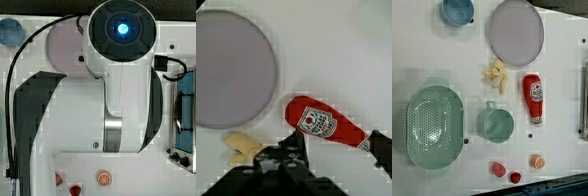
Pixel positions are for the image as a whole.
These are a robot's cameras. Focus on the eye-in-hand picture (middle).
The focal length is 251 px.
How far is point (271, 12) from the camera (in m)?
0.55
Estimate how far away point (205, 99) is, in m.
0.53
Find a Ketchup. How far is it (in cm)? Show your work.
Position in the image: (325, 124)
Endpoints: (323, 138), (335, 110)
Size in pixels = √((335 - 323)² + (138 - 110)²) = 30 px
Actual size ≈ 6.2 cm
Depth = focal length × actual size / size in pixels = 251 × 6.2 / 30 = 51.9 cm
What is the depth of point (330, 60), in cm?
54.9
